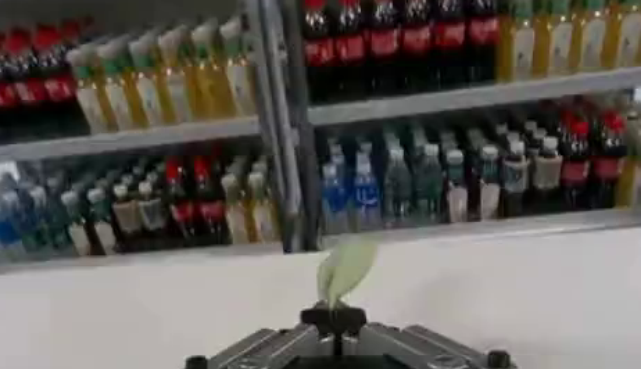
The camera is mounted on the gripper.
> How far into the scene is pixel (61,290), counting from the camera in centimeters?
38.9
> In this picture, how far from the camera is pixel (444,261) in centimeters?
35.8
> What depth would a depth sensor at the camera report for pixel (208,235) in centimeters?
120.7
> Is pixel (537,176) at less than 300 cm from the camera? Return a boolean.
true
